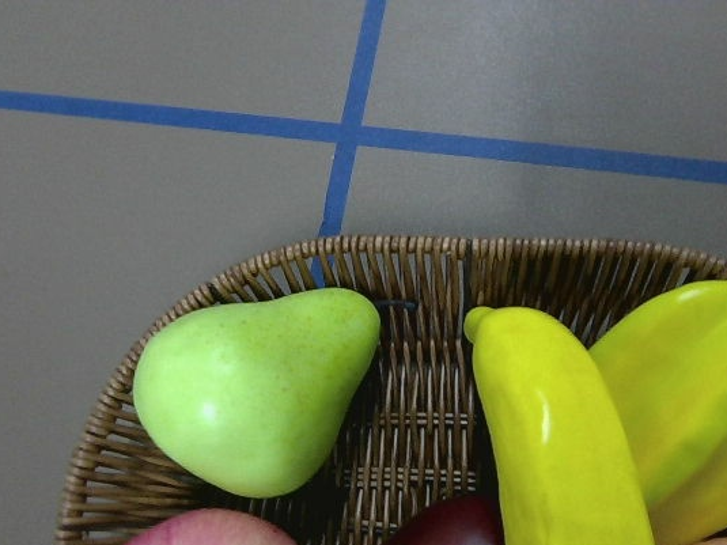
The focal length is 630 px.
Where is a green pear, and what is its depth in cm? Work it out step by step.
Position in the image: (246, 386)
Opposite edges: (157, 331), (343, 415)
Span in pixels = √((343 - 157)² + (415 - 331)²) = 204 px
True span ≈ 7.1 cm
Depth = focal length × true span / span in pixels = 630 × 7.1 / 204 = 21.9 cm
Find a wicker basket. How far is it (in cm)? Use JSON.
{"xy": [413, 447], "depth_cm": 26.2}
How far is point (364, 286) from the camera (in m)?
0.255
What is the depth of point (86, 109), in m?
0.318
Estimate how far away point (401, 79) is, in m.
0.299
